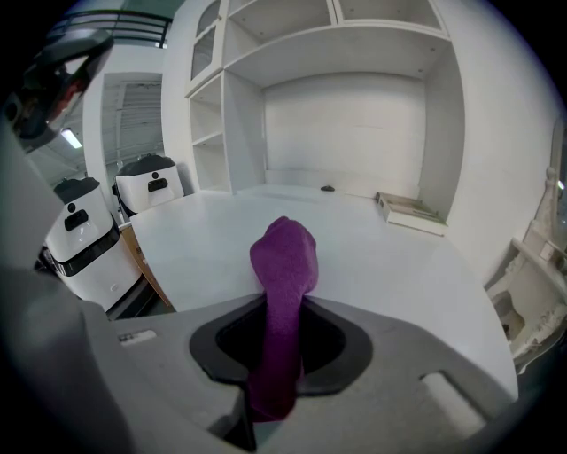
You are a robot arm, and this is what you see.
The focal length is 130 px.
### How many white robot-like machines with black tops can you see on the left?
Two machines.

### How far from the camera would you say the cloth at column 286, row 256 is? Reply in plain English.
From where the picture was taken, the cloth at column 286, row 256 is about 4.0 inches away.

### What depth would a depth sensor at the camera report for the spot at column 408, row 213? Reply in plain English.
The spot at column 408, row 213 sits 9.8 inches from the camera.

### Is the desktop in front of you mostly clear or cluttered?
The desktop is mostly clear.

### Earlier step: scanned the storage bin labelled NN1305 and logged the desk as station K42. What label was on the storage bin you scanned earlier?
The storage bin was labelled NN1305.

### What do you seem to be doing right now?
I seem to be holding a soft item in my gripper above a white desk.

